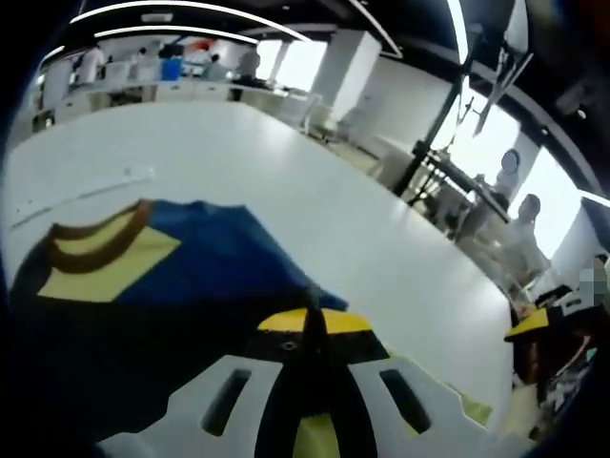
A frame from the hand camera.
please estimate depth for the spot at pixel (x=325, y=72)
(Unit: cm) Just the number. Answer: 330.0
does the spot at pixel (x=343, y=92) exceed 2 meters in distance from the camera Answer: yes
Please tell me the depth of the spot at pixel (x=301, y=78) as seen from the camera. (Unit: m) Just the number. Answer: 3.984
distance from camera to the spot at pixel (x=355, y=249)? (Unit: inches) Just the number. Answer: 9.1
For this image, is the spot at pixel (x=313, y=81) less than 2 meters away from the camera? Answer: no
